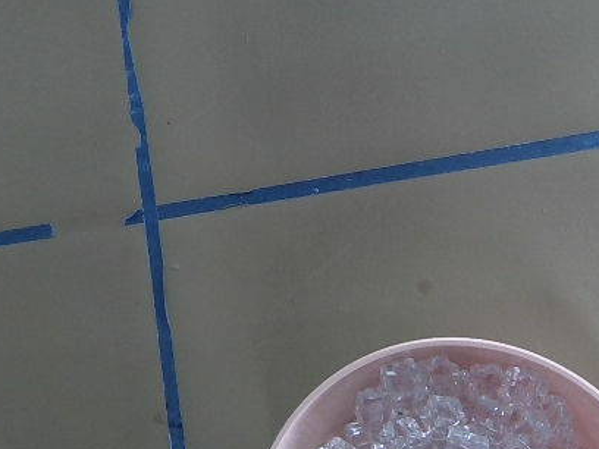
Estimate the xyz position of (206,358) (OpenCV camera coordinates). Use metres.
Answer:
(-0.060, 0.087, 0.452)

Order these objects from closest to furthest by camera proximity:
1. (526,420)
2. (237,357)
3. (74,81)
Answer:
(526,420) → (237,357) → (74,81)

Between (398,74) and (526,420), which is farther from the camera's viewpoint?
(398,74)

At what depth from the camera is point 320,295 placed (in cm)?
43.2

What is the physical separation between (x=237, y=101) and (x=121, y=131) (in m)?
0.08

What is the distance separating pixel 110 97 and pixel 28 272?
133mm

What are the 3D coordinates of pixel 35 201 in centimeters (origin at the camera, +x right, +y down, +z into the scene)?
(-18.1, -1.6, 48.4)

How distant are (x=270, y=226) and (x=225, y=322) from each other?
69 millimetres

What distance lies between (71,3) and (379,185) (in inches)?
9.83

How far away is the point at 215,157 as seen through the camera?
0.45 metres

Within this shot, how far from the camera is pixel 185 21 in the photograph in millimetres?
457

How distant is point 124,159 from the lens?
1.535 feet

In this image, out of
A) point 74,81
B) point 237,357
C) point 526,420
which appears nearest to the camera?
point 526,420

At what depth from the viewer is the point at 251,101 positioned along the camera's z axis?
17.52 inches

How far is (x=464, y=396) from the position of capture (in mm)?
368

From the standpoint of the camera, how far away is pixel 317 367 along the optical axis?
432mm

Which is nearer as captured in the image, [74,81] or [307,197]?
[307,197]

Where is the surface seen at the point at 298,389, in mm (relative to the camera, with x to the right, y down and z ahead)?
(0, 105, 435)

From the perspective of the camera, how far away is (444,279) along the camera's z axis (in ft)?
1.35

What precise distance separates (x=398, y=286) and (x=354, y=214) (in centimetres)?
5.3

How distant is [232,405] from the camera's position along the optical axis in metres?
0.45

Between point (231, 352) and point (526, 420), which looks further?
point (231, 352)

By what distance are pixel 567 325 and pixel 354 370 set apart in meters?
0.15
